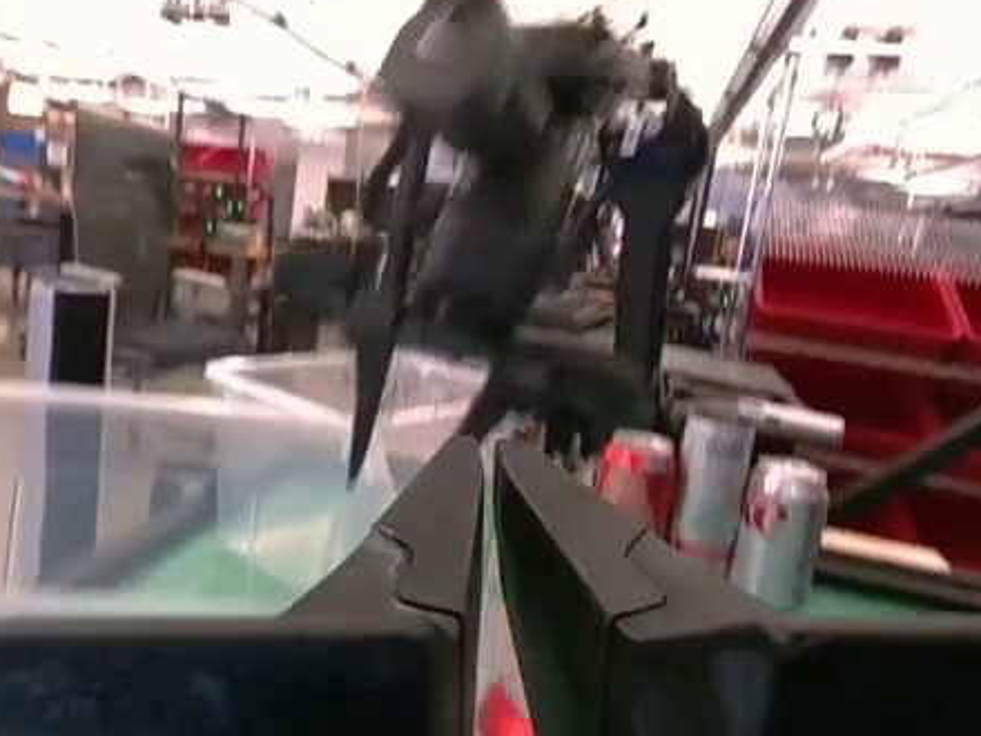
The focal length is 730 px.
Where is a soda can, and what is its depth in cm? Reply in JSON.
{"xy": [785, 500], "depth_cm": 58.6}
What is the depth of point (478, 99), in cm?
31.1
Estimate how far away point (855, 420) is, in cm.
231.4
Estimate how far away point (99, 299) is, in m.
1.513
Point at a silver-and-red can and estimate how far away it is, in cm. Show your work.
Location: (636, 467)
Endpoints: (595, 470), (678, 490)
Size in pixels = sqrt((678 - 595)^2 + (490 - 470)^2) = 85 px
Actual size ≈ 7.2 cm
Depth = focal length * actual size / size in pixels = 730 * 7.2 / 85 = 61.8 cm
